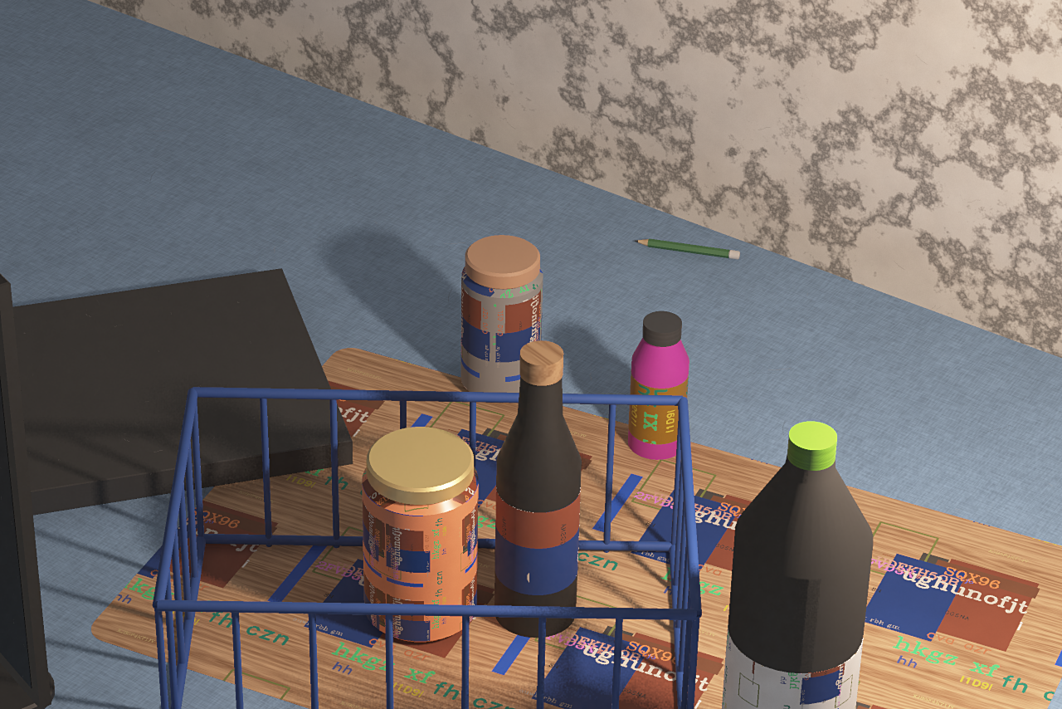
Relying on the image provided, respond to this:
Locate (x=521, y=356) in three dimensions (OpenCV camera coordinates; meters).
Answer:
(-0.007, 0.001, 2.059)

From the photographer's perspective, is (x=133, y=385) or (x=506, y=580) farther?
(x=133, y=385)

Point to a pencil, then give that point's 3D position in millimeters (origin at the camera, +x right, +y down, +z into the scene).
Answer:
(690, 248), at (138, -91, 2589)

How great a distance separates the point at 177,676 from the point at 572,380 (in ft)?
1.553

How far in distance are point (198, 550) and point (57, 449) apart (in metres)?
0.156

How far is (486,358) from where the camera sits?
7.799 feet

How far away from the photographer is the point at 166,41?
2.880m

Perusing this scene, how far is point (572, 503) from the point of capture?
2116mm

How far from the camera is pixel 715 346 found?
97.56 inches

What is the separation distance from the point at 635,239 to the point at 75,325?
497 mm

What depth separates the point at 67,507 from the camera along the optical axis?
2281 millimetres

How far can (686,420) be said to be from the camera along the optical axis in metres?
2.149

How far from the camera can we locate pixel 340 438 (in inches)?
91.50

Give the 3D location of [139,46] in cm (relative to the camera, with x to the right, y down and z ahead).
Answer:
(-37.5, -29.6, 287.3)

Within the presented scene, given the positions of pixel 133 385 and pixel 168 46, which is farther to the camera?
pixel 168 46

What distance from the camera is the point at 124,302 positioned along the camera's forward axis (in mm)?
2472

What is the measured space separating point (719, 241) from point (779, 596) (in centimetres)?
77.4

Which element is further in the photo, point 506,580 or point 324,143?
point 324,143
